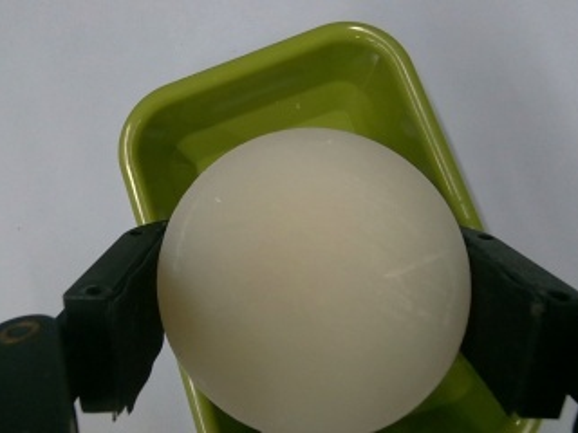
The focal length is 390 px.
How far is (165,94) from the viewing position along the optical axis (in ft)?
0.378

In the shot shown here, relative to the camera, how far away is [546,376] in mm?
69

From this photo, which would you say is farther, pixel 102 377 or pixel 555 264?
pixel 555 264

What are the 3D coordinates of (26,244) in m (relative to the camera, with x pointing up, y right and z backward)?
(-0.011, -0.106, -0.150)

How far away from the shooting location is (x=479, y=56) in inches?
5.89

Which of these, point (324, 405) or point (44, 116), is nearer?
point (324, 405)

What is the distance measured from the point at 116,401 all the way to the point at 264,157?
0.050 m

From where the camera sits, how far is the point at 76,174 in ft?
0.501

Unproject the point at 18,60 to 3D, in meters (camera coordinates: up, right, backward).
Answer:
(0.068, -0.117, -0.162)

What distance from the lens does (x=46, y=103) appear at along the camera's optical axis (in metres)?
0.158

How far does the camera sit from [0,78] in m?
0.161

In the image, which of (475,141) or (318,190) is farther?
(475,141)

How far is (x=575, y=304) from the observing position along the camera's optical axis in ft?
0.213

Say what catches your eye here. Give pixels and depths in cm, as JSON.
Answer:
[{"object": "green soap dish", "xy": [280, 82], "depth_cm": 12.4}]

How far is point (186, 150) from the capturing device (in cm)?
13.6

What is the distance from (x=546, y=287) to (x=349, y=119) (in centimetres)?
8.8

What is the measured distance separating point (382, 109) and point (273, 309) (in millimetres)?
81

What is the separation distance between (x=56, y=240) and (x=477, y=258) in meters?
0.147
